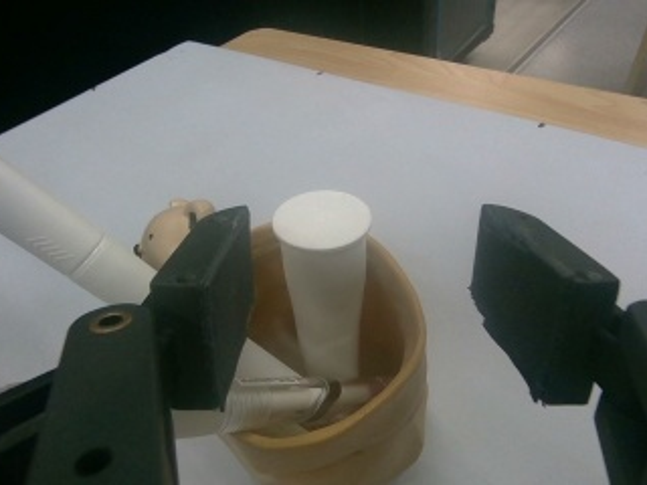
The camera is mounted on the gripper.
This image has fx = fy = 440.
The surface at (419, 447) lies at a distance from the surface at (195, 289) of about 4.5 inches.
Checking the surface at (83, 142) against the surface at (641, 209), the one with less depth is the surface at (641, 209).
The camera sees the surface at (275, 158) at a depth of 12.4 inches.
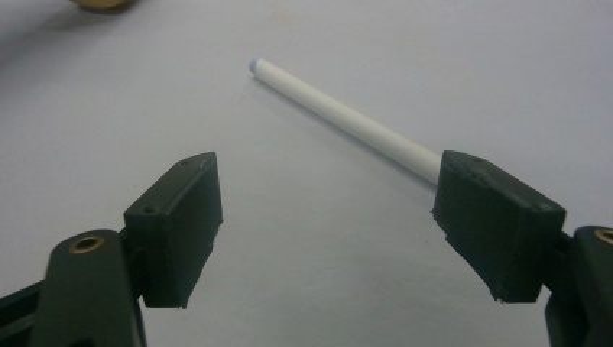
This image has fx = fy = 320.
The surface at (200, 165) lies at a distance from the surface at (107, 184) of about 4.6 inches.
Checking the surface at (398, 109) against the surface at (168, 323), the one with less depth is the surface at (168, 323).
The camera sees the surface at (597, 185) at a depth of 5.6 inches.
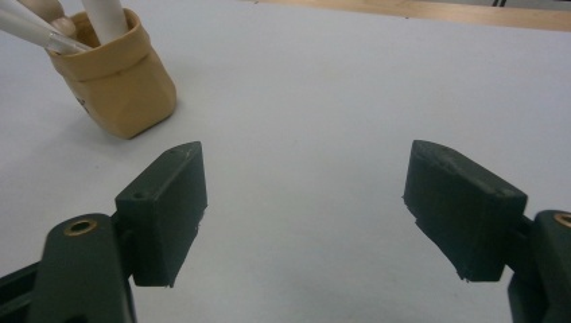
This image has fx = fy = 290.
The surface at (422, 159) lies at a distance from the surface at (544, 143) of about 7.0 inches.
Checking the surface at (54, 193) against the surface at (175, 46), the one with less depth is the surface at (54, 193).
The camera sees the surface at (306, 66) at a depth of 11.5 inches.
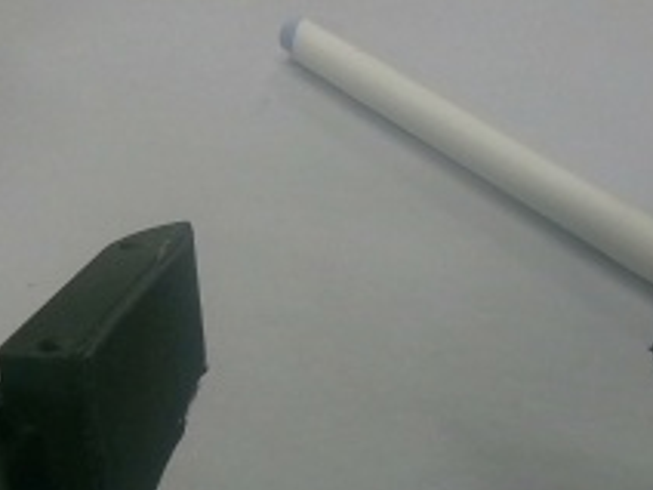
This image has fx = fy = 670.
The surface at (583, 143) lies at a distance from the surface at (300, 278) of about 3.3 inches.
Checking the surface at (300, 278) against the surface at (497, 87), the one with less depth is the surface at (300, 278).
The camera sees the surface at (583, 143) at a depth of 7.0 inches.
